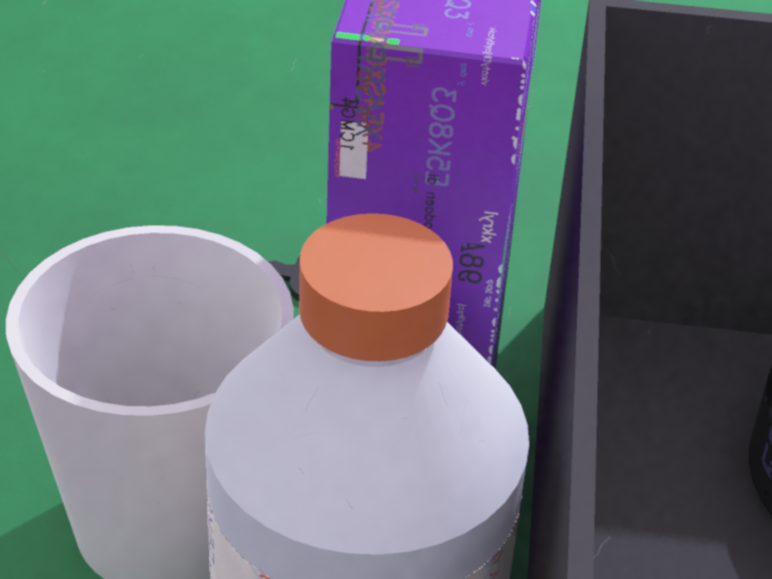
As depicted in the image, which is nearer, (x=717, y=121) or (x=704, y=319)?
(x=717, y=121)

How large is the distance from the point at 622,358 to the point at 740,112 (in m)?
0.091

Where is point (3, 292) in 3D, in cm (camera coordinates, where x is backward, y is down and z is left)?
(-53.4, 0.1, 12.8)

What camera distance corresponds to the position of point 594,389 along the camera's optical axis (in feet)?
1.110

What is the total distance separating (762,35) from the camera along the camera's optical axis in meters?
0.459

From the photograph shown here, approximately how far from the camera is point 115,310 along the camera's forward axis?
443 mm

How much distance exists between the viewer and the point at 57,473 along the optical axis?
0.420 meters

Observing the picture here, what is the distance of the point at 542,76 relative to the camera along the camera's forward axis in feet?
2.130

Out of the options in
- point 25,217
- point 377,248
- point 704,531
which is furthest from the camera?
point 25,217

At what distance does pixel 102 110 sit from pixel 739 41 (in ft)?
0.861

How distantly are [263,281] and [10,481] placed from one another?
10.8 cm

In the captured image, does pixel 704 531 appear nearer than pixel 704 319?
Yes

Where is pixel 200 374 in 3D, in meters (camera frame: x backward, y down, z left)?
(-0.457, 0.024, 0.053)

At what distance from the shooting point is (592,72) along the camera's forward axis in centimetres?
43.2

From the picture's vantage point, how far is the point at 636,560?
455mm

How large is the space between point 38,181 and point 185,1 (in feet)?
0.449

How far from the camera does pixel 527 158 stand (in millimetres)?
605
